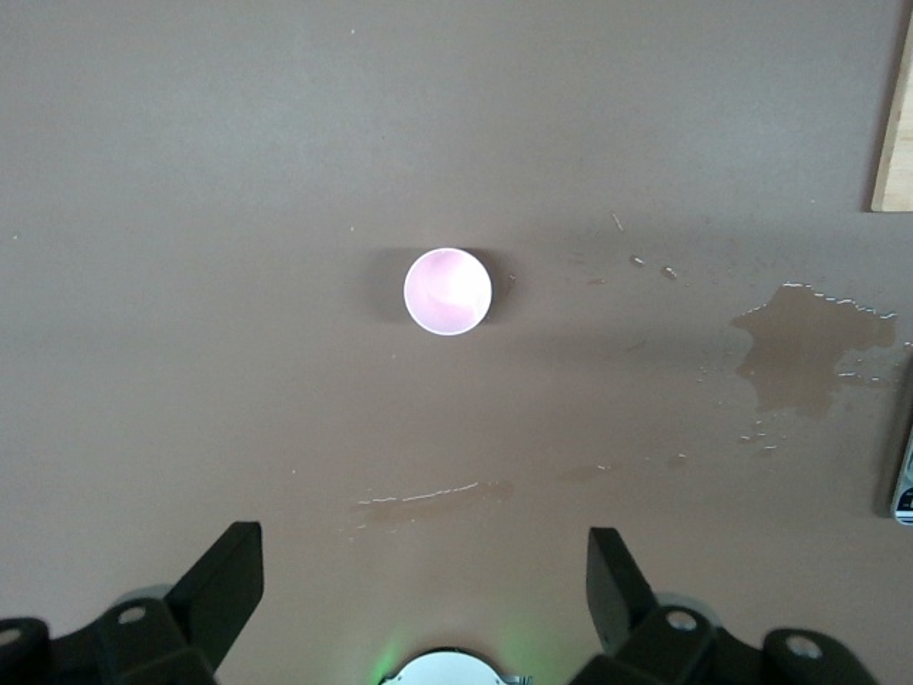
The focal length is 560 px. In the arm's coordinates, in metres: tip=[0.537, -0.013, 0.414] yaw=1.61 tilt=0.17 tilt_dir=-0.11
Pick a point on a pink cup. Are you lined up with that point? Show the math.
Pink cup: pixel (448, 284)
Spot straight below the gripper: (460, 311)
Gap right in the picture: about -0.011 m
Gap up in the picture: about 0.021 m
Picture right, in the arm's axes = (cos(yaw), sin(yaw)) = (cos(1.61), sin(1.61)) = (-0.039, 0.999)
Picture up, in the arm's axes = (-sin(yaw), cos(yaw)) = (-0.999, -0.039)
Move = gap right * picture right + gap up * picture up = -0.011 * (-0.039, 0.999) + 0.021 * (-0.999, -0.039) = (-0.021, -0.012) m
New position = tip + move = (0.537, -0.013) + (-0.021, -0.012) = (0.516, -0.025) m
Distance to move = sqrt((-0.021)^2 + (-0.012)^2) = 0.024 m
Lined up (within 0.02 m)? 0.024 >= 0.02, so no
